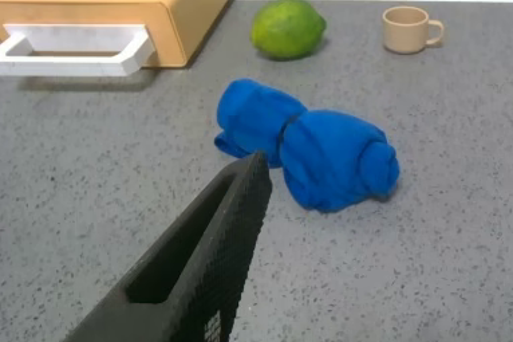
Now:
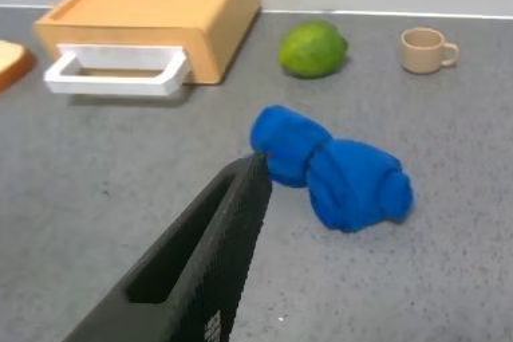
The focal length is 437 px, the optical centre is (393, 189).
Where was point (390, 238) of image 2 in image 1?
[375, 216]
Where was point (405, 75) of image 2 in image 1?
[387, 55]
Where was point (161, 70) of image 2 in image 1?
[120, 50]
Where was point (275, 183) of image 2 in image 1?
hidden
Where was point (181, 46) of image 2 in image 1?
[142, 24]
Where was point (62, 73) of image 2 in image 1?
[8, 53]
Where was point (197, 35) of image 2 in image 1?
[160, 11]
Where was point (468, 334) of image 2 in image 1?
[467, 318]
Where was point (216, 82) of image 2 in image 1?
[183, 65]
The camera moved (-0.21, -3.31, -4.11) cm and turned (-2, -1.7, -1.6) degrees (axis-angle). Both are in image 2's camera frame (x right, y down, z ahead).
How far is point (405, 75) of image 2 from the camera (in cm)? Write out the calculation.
In image 1: (387, 55)
Lens distortion: small
With the camera's turn undone = (387, 55) rotated by (2, 1.7, 1.6) degrees = (404, 38)
Shift in y = 38 − 75 = -37 px
Pixels from centre = 38 − 189 = -151 px
Depth = (focal length × move down − pixels from centre × move ahead) ÷ shift = (437 × (-3.31) − (-151) × (-4.11)) ÷ (-37) = (-1446.47 − 620.61) ÷ (-37) = -2067.08 ÷ (-37) = 55.9 cm
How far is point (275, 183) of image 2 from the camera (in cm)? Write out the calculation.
In image 1: hidden, so can't triangulate
Depth by eye ≈ 43.1 cm
